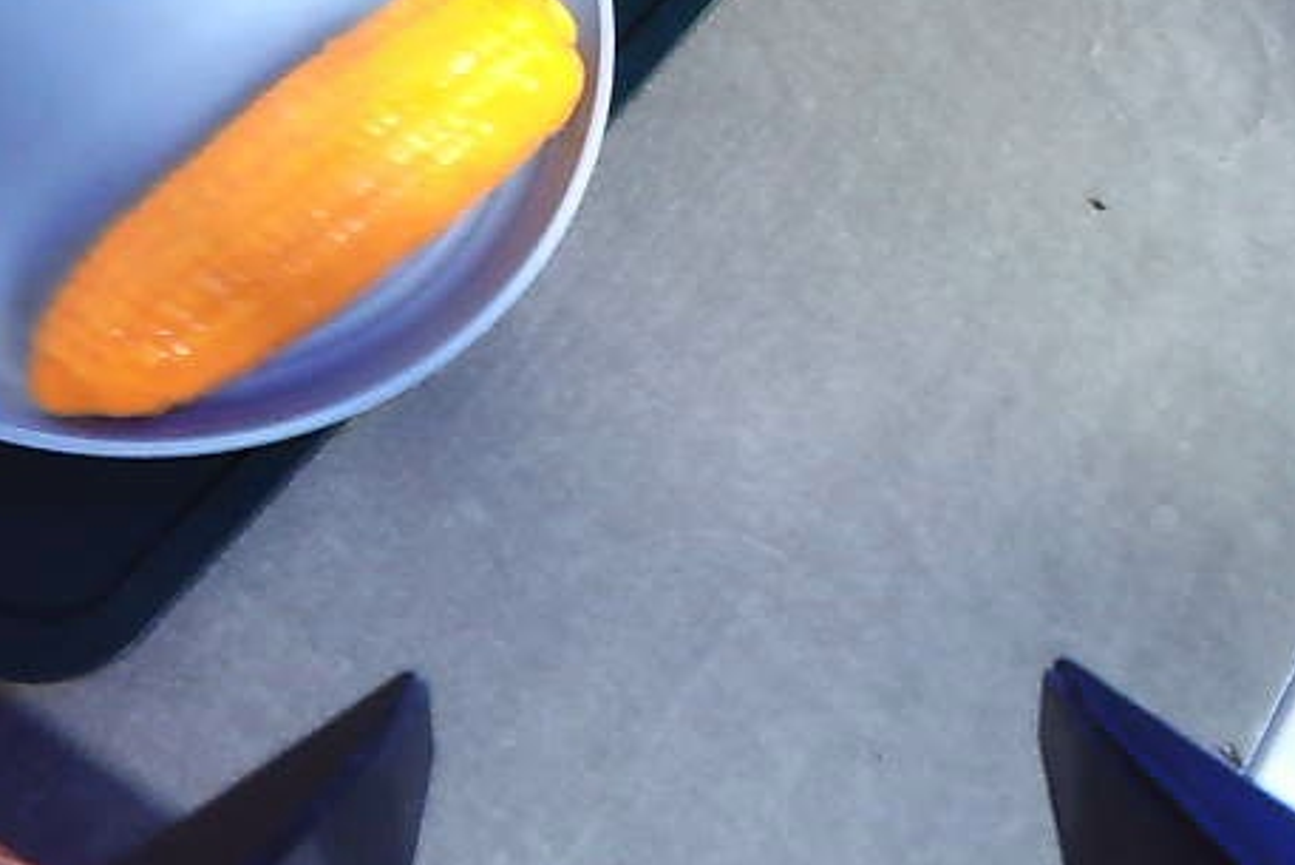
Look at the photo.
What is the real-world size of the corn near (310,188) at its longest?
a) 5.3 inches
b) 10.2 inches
a
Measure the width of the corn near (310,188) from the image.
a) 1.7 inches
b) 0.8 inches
a
